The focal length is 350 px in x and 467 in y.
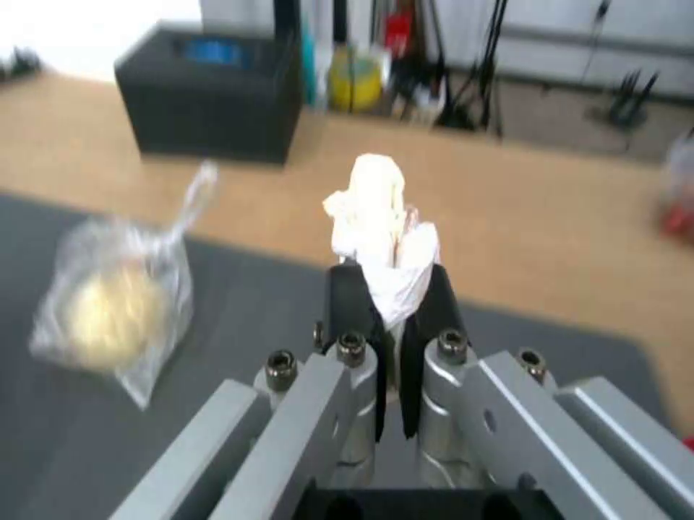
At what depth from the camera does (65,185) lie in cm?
44.4

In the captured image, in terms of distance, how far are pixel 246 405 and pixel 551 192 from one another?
0.49m

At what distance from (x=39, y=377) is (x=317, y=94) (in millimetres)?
654

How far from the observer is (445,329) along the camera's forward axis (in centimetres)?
9.9

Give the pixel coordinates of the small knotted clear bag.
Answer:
[108,310]

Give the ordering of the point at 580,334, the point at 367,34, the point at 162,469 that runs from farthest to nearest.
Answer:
the point at 367,34 → the point at 580,334 → the point at 162,469

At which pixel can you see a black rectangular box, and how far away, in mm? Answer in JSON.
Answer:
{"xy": [210, 100], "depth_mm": 424}

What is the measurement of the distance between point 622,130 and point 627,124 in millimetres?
42

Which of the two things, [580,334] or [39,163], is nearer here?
[580,334]

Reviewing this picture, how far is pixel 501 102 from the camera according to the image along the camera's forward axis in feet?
7.87

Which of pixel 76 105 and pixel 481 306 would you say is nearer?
pixel 481 306

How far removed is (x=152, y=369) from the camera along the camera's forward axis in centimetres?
28.4

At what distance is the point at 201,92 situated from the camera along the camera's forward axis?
421 mm

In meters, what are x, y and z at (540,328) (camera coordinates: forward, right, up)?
(0.337, 0.183, -0.049)

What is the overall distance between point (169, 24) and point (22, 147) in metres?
0.24

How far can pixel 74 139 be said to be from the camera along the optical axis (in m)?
0.50

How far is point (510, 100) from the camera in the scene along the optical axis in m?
2.40

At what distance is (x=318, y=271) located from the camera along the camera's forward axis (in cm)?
36.7

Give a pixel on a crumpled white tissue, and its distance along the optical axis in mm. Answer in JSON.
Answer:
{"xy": [379, 217], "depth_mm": 117}

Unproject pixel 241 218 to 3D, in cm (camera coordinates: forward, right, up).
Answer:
(41.4, -12.8, 3.7)
